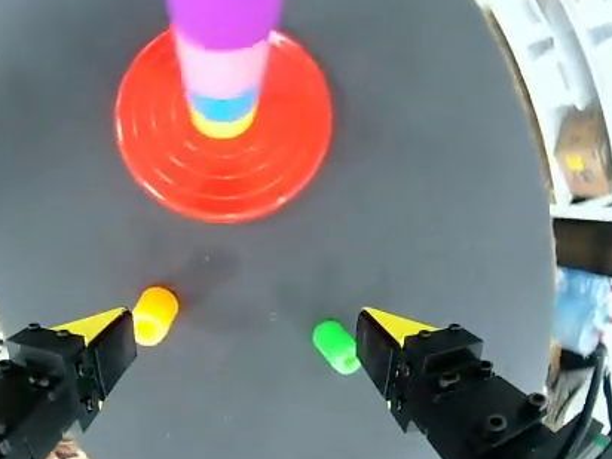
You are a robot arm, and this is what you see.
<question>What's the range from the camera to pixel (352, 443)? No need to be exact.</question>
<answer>12 in.</answer>
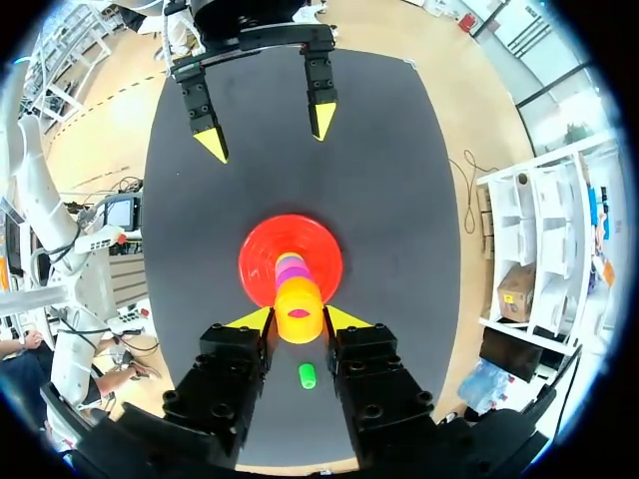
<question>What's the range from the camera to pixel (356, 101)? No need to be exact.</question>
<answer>15 in.</answer>
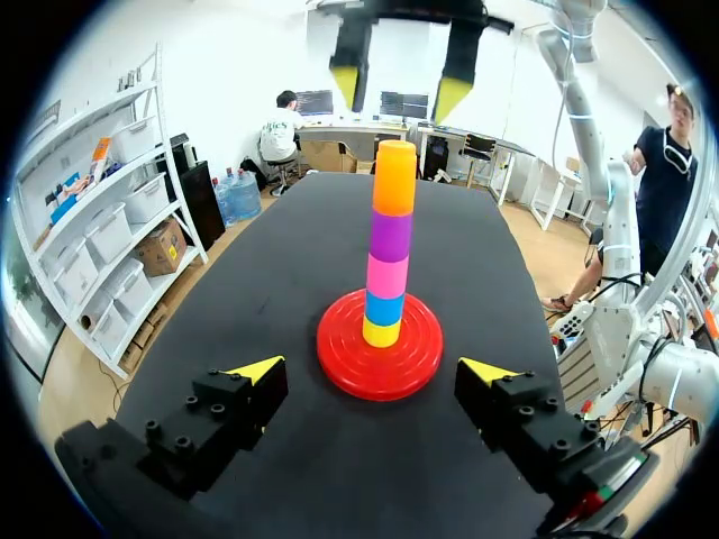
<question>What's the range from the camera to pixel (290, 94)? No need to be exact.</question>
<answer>72 in.</answer>
